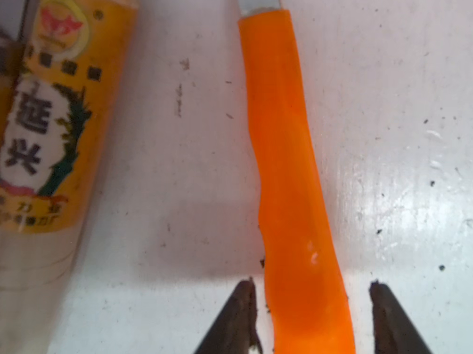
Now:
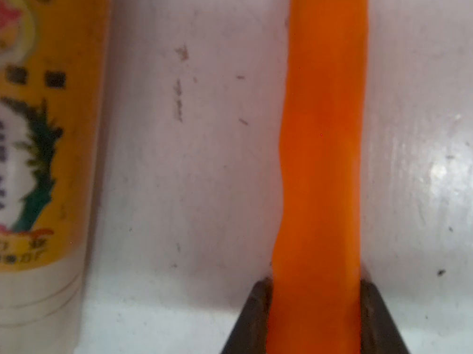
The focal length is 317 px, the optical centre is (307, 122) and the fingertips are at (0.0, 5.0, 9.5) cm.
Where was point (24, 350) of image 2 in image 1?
[20, 318]
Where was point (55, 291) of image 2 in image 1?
[57, 259]
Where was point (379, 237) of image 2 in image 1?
[332, 205]
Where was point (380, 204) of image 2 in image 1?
[331, 178]
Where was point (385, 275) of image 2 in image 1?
[339, 237]
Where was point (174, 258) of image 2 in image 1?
[163, 238]
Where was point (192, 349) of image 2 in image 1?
[173, 330]
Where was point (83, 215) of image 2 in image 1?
[85, 198]
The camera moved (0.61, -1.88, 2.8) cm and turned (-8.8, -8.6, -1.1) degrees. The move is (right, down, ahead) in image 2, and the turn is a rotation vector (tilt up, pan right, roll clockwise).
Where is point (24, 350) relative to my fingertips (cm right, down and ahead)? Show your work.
In image 1: (20, 318)
Lens distortion: small
Without the rotation = (20, 318) rotated by (8.8, 8.6, 1.1) degrees = (110, 236)
Parallax in y = 236 − 350 = -114 px
Pixels from centre = 236 − 122 = 114 px
Depth = (focal length × move down − pixels from centre × move ahead) / parallax = (317 × (-1.88) − 114 × 2.8) / (-114) = (-595.96 − 319.2) / (-114) = -915.16 / (-114) = 8.0 cm
Right of the camera ≈ -7.2 cm
Down from the camera ≈ 5.5 cm
Offset = (right, down, depth) − fingertips = (-7.2, 5.5, 8.0) − (0.0, 5.0, 9.5) = (-7.2, 0.5, -1.5) cm
Between the fingers? no
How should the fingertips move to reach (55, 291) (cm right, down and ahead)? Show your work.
In image 1: (57, 259)
Lens distortion: small
Without the rotation = (57, 259) rotated by (8.8, 8.6, 1.1) degrees = (134, 191)
Parallax in y = 191 − 291 = -100 px
Pixels from centre = 191 − 122 = 69 px
Depth = (focal length × move down − pixels from centre × move ahead) / parallax = (317 × (-1.88) − 69 × 2.8) / (-100) = (-595.96 − 193.2) / (-100) = -789.16 / (-100) = 7.9 cm
Right of the camera ≈ -6.3 cm
Down from the camera ≈ 4.0 cm
Offset = (right, down, depth) − fingertips = (-6.3, 4.0, 7.9) − (0.0, 5.0, 9.5) = (-6.3, -1.0, -1.6) cm
Between the fingers? no
